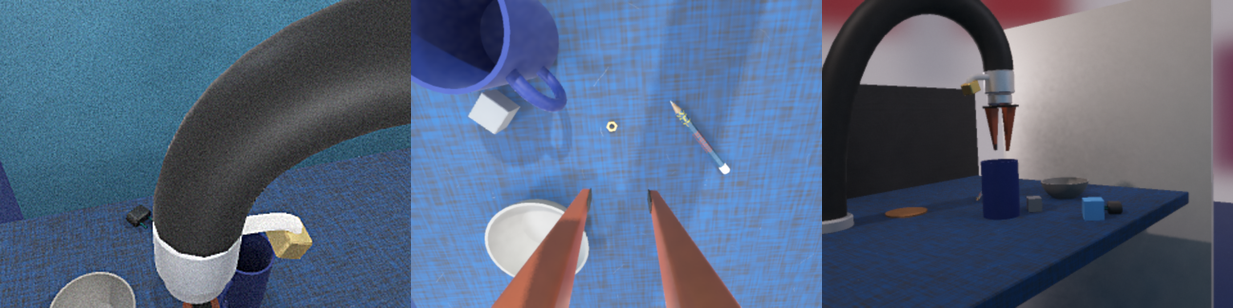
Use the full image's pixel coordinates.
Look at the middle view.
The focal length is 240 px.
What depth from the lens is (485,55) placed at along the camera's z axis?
22.0 centimetres

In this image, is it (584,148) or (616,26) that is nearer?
(616,26)

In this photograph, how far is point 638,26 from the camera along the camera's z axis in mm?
219

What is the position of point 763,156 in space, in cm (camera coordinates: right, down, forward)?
(16.5, 0.3, 26.7)

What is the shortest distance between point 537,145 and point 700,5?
211 mm

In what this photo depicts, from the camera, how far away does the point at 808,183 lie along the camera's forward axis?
27.9 centimetres

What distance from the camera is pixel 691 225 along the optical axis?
30.2 centimetres

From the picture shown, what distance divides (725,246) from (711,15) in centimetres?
27.3

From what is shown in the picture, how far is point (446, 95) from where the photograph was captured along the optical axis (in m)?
0.243

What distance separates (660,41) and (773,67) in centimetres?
11.4

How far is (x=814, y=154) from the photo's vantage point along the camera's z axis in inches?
10.45

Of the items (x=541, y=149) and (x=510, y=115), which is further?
(x=541, y=149)

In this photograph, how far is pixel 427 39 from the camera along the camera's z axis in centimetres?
15.7

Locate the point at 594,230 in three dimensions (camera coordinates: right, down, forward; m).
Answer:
(-0.028, 0.099, 0.306)

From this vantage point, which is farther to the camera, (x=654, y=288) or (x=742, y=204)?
(x=654, y=288)

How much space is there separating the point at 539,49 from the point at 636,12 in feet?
0.324

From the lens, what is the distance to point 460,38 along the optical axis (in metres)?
0.191

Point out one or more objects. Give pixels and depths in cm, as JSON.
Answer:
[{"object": "mug", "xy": [475, 45], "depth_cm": 21.1}, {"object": "nut", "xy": [609, 128], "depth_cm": 25.0}, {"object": "block", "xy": [494, 111], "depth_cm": 22.1}, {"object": "bowl", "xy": [524, 233], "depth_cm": 30.2}, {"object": "pencil", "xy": [700, 138], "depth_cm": 25.1}]
